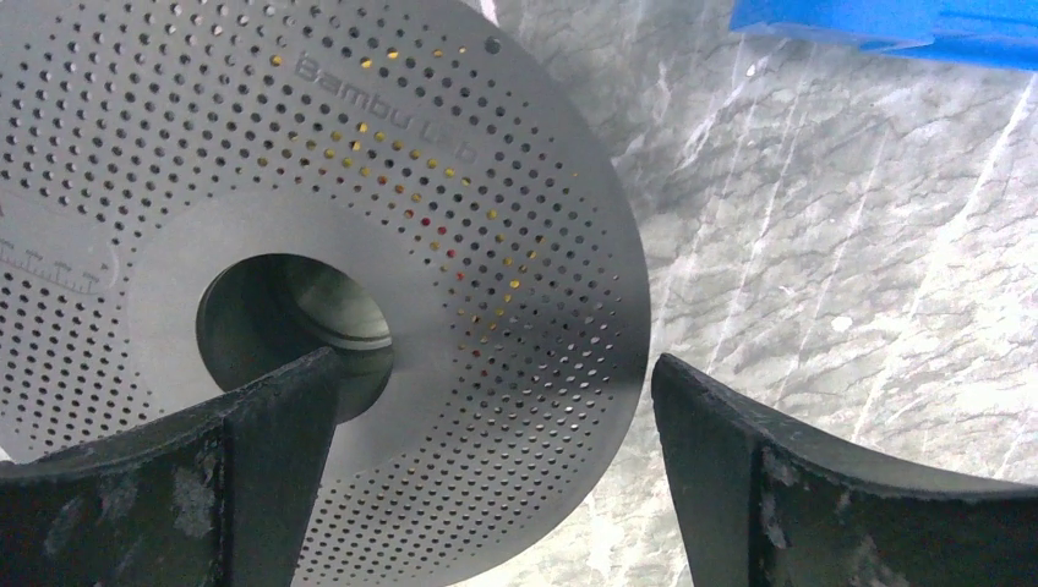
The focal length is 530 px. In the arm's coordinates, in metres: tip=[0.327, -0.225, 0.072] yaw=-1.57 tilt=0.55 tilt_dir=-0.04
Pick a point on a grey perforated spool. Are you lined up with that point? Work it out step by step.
Grey perforated spool: at (351, 135)
Going straight down, the gripper lands at: (496, 358)
Offset right in the picture ~ -0.034 m
Offset up in the picture ~ 0.061 m
Picture right, in the arm's axes = (cos(yaw), sin(yaw)) = (cos(-1.57), sin(-1.57)) = (0.001, -1.000)
Picture up, in the arm's axes = (-sin(yaw), cos(yaw)) = (1.000, 0.001)
Move = offset right * picture right + offset up * picture up = -0.034 * (0.001, -1.000) + 0.061 * (1.000, 0.001) = (0.061, 0.034) m
Target = tip + move = (0.327, -0.225) + (0.061, 0.034) = (0.388, -0.191) m
Distance to move = sqrt(0.061**2 + 0.034**2) = 0.070 m
Lined up (within 0.02 m)? 0.070 >= 0.02, so no
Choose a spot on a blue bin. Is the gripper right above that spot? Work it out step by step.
Blue bin: at (967, 31)
Going straight down, the gripper lands at: (496, 358)
Offset right in the picture ~ 0.116 m
Offset up in the picture ~ 0.086 m
Picture right, in the arm's axes = (cos(yaw), sin(yaw)) = (cos(-1.57), sin(-1.57)) = (0.001, -1.000)
Picture up, in the arm's axes = (-sin(yaw), cos(yaw)) = (1.000, 0.001)
Move = offset right * picture right + offset up * picture up = 0.116 * (0.001, -1.000) + 0.086 * (1.000, 0.001) = (0.086, -0.116) m
Target = tip + move = (0.327, -0.225) + (0.086, -0.116) = (0.413, -0.341) m
Distance to move = sqrt(0.086**2 + (-0.116)**2) = 0.144 m
Lined up (within 0.02 m)? 0.144 >= 0.02, so no
